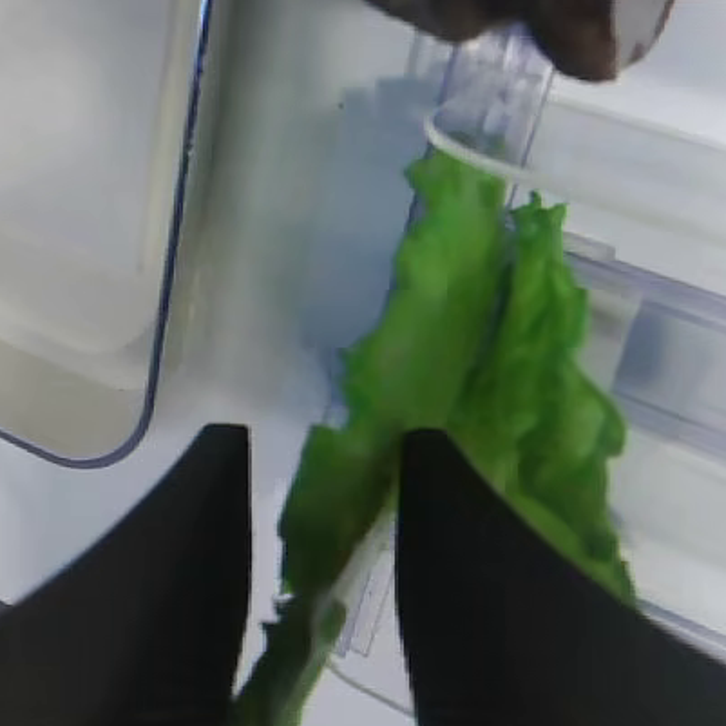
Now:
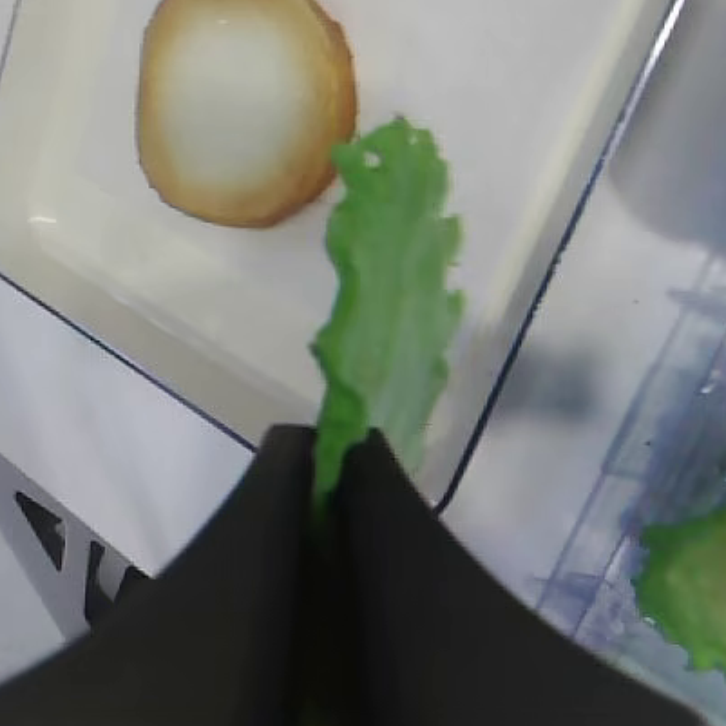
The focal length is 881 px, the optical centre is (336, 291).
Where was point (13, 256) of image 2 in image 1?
out of view
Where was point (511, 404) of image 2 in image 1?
[223, 271]
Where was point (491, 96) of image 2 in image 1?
out of view
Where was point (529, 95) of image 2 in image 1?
out of view
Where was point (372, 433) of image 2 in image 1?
on the gripper
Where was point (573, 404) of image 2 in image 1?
[294, 258]
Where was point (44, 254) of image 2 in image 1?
out of view
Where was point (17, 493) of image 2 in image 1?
out of view
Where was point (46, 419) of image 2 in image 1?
out of view
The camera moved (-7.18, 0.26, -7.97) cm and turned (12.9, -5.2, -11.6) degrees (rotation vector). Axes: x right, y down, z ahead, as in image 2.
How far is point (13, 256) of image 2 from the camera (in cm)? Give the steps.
Same point in image 1: out of view, so can't triangulate
Depth by eye ≈ 40.0 cm
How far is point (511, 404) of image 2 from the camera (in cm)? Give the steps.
Same point in image 1: (223, 271)
Lens distortion: small
Corrected for the turn = (223, 271) rotated by (-12.9, 5.2, 11.6) degrees = (288, 455)
Parallax in x = 288 − 511 = -223 px
Pixels from centre = 288 − 336 = -48 px
Depth = (focal length × move right − pixels from centre × move ahead) ÷ parallax = (881 × (-7.18) − (-48) × (-7.97)) ÷ (-223) = (-6325.58 − 382.56) ÷ (-223) = -6708.14 ÷ (-223) = 30.1 cm
